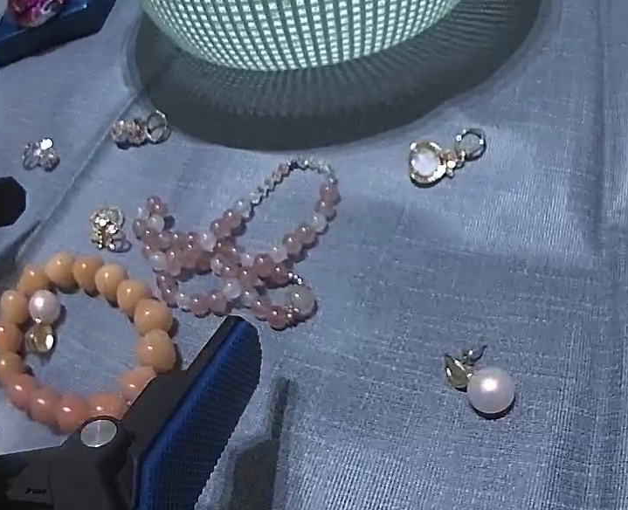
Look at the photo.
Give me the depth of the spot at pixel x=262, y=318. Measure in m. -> 0.155 m
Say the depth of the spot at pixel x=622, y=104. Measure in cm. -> 16.4 cm
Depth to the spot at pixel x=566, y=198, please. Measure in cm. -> 15.3 cm
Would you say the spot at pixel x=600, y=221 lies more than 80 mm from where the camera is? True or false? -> True
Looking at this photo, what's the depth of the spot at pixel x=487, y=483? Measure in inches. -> 4.5 in
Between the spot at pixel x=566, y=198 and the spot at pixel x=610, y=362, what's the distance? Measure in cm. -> 5.6 cm
